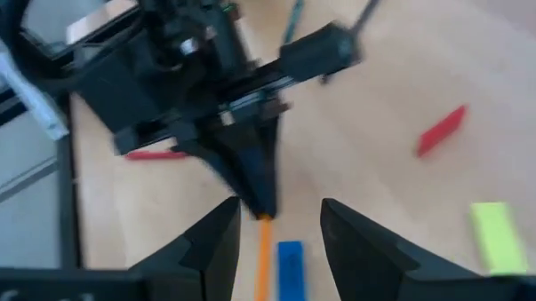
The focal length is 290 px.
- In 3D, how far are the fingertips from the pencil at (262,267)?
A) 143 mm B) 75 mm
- A
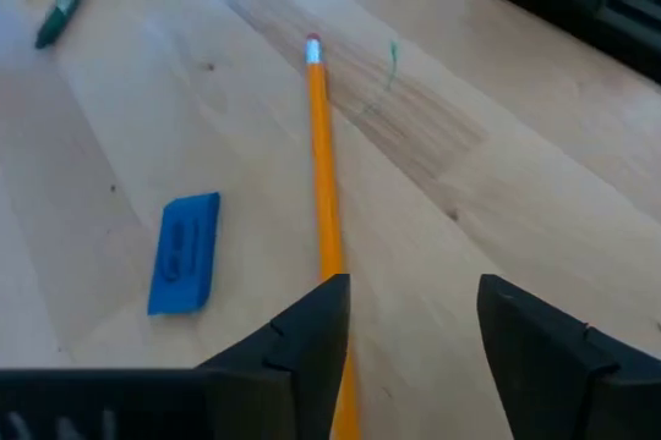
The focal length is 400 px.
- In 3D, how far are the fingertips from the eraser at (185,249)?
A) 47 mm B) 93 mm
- B
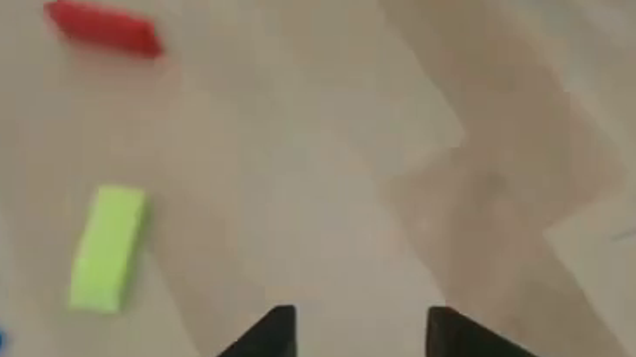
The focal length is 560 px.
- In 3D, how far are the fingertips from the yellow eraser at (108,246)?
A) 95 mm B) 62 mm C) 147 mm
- C
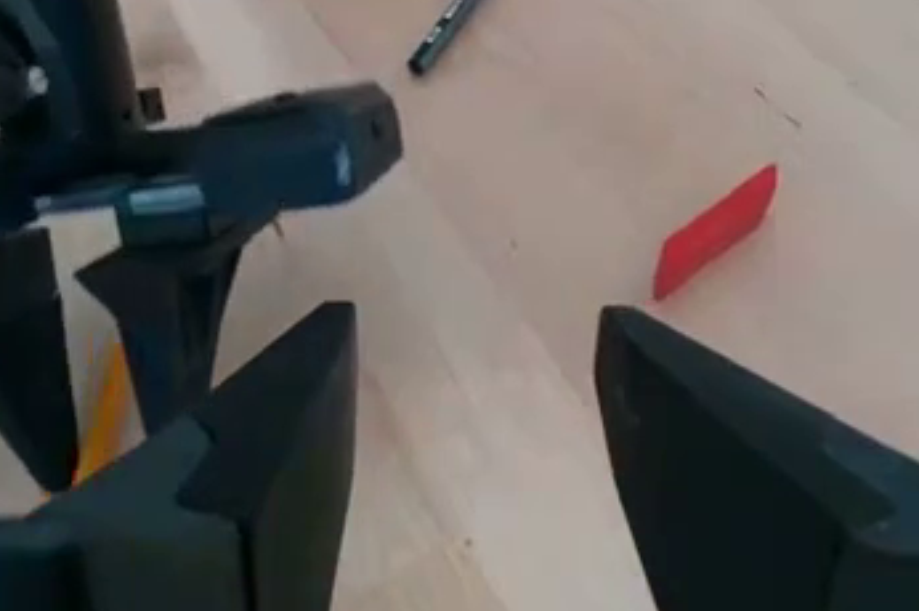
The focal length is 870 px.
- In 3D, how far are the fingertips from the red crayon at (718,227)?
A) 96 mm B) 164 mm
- B
